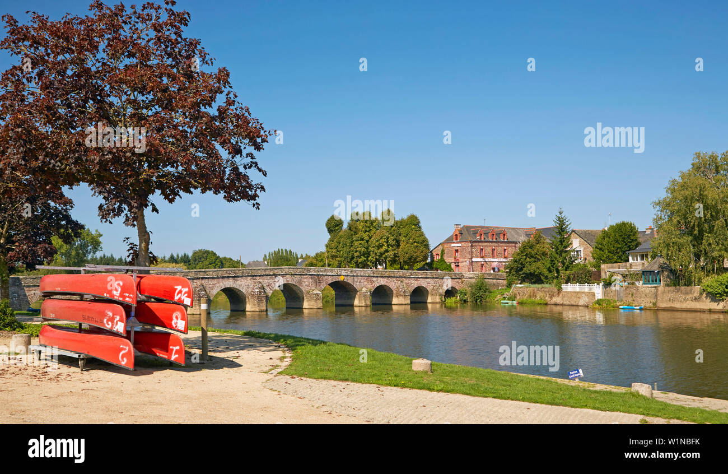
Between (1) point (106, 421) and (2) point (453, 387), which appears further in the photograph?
(2) point (453, 387)

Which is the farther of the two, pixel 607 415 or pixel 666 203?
pixel 666 203

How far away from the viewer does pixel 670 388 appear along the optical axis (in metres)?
18.9

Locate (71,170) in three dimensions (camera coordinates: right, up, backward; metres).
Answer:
(-8.08, 1.85, -14.28)

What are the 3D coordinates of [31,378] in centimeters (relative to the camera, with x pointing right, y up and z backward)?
(-765, -326, -1188)

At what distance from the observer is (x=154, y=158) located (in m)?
15.9

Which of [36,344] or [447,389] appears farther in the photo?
[36,344]

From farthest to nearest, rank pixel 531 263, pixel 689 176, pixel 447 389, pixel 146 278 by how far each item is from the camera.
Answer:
pixel 531 263, pixel 689 176, pixel 146 278, pixel 447 389

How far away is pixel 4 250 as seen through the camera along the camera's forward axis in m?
30.6

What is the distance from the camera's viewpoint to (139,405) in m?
9.73

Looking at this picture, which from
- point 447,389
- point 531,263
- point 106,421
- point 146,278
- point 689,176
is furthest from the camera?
point 531,263

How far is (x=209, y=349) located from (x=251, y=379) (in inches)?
212

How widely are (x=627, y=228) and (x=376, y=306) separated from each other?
38850 mm

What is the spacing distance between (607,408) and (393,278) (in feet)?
186

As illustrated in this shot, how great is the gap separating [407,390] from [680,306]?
1896 inches

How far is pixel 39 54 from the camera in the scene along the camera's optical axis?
1504cm

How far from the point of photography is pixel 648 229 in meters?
79.4

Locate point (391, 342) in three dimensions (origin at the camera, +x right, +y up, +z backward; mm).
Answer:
(1651, -6417, -31375)

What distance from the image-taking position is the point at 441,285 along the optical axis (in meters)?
71.0

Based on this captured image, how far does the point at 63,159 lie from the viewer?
14336 mm

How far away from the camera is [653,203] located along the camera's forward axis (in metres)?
50.8

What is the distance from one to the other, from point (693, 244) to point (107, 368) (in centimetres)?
5177
